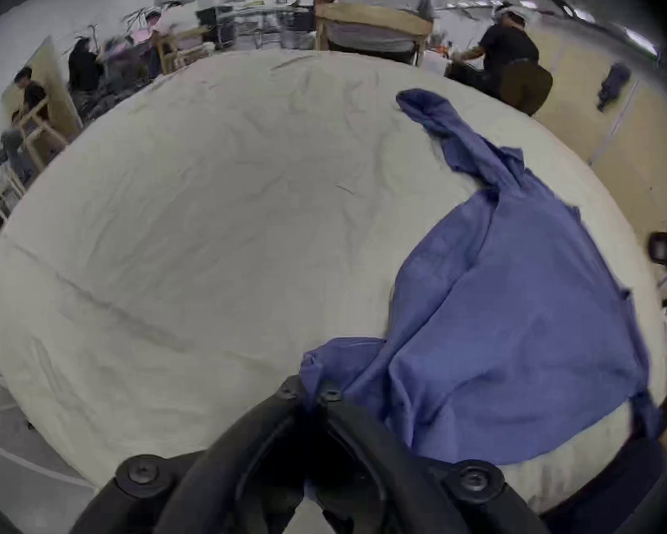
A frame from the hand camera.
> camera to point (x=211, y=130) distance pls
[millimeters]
about 241 mm
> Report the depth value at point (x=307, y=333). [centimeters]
about 13.0 cm
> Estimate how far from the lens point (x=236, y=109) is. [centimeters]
about 27.9 cm
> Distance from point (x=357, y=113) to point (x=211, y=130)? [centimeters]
about 19.8 cm
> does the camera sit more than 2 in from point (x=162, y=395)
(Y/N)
Y
